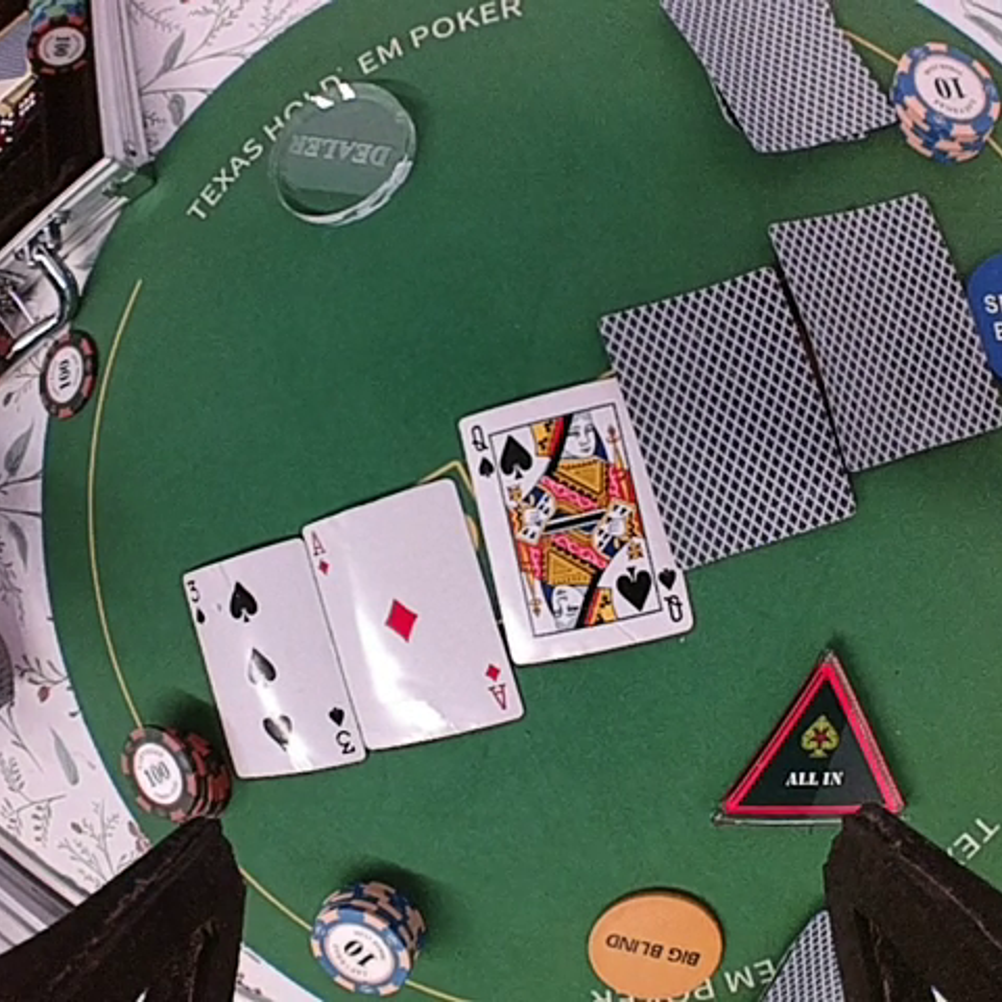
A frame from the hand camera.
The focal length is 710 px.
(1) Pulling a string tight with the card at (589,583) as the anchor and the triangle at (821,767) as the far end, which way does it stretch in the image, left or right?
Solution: right
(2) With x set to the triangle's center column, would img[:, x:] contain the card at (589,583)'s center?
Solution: no
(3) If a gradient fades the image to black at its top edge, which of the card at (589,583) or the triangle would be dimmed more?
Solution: the card
